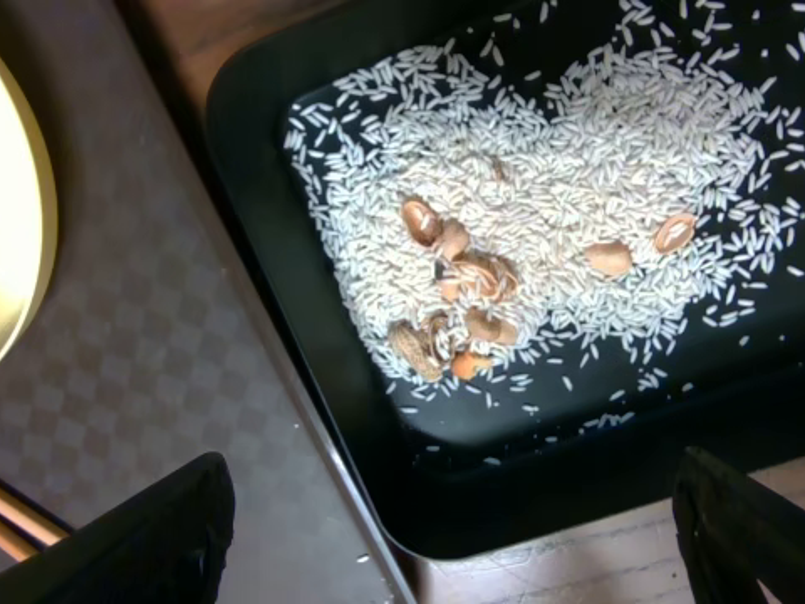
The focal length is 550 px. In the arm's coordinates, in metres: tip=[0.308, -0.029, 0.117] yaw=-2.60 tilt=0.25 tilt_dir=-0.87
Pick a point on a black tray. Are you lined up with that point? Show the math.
Black tray: pixel (789, 400)
Where the gripper would land: (457, 333)
Offset right in the picture: about 0.128 m
Offset up in the picture: about -0.023 m
Picture right, in the arm's axes = (cos(yaw), sin(yaw)) = (cos(-2.60), sin(-2.60)) = (-0.857, -0.516)
Picture up, in the arm's axes = (-sin(yaw), cos(yaw)) = (0.516, -0.857)
Move = offset right * picture right + offset up * picture up = 0.128 * (-0.857, -0.516) + (-0.023) * (0.516, -0.857) = (-0.122, -0.046) m
Target = tip + move = (0.308, -0.029) + (-0.122, -0.046) = (0.186, -0.075) m
Distance to move = sqrt((-0.122)^2 + (-0.046)^2) = 0.130 m
Lined up (within 0.02 m)? 0.130 >= 0.02, so no
